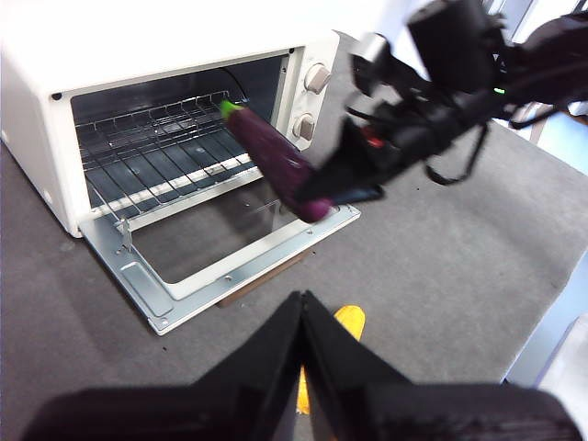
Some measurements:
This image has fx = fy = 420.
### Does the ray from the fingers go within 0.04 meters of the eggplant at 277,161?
Yes

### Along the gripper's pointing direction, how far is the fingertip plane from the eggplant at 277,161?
Around 28.7 centimeters to go.

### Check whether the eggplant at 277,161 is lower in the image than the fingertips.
No.

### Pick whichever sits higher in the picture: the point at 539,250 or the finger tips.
In the picture, the point at 539,250 appears higher than the finger tips.

